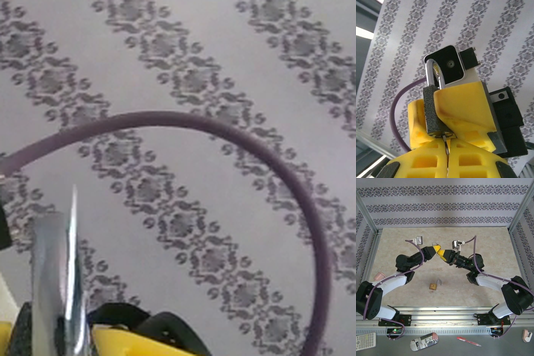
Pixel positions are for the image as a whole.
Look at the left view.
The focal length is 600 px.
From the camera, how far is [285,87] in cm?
79.2

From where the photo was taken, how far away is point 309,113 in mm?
802

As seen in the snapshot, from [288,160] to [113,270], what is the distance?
0.260 meters

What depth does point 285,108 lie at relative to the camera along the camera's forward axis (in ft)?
2.605

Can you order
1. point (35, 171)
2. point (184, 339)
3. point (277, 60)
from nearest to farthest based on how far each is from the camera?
point (184, 339), point (35, 171), point (277, 60)

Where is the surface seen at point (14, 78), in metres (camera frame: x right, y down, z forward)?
(-0.197, -0.121, 0.703)

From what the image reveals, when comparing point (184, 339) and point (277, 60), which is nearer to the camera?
point (184, 339)

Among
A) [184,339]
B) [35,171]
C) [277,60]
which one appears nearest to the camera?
[184,339]

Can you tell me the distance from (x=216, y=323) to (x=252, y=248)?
10.3 cm

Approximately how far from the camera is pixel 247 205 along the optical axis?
2.588ft

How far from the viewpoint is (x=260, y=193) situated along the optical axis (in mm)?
793

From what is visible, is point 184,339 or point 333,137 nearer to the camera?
point 184,339

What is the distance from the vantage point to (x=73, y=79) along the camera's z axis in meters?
0.723

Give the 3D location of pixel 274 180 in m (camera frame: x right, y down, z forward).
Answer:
(0.117, 0.002, 0.796)

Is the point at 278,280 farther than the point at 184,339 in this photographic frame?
Yes

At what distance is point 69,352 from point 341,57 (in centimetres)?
78.9

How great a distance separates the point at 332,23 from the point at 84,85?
1.070 feet

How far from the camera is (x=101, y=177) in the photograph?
2.418 feet

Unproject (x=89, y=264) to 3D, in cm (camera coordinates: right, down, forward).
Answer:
(-11.0, 10.5, 73.8)

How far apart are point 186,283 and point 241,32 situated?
0.321 m

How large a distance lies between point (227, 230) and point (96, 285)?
0.582ft

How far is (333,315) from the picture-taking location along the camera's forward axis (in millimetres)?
826

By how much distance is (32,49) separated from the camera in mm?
708
